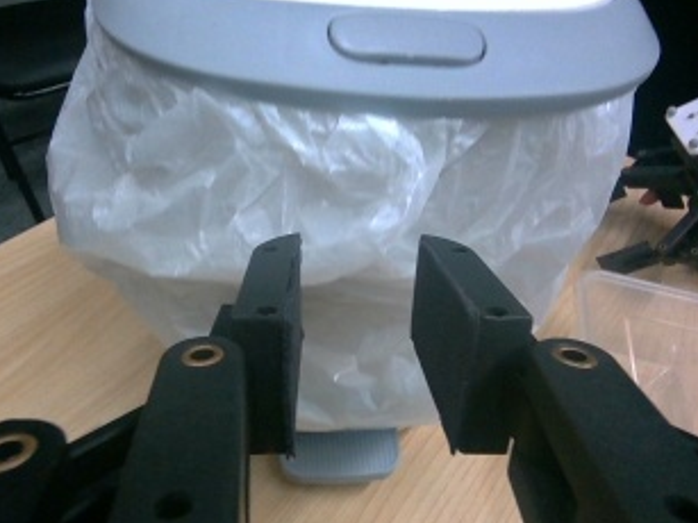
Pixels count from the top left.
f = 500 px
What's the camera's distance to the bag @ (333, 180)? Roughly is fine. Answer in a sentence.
The camera's distance to the bag @ (333, 180) comes out to 12 centimetres.
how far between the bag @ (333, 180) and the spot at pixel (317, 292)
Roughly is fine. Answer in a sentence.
As the crow flies, the bag @ (333, 180) to the spot at pixel (317, 292) is 6 centimetres.
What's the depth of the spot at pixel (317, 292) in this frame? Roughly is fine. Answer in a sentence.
The spot at pixel (317, 292) lies at roughly 17 centimetres from the camera.
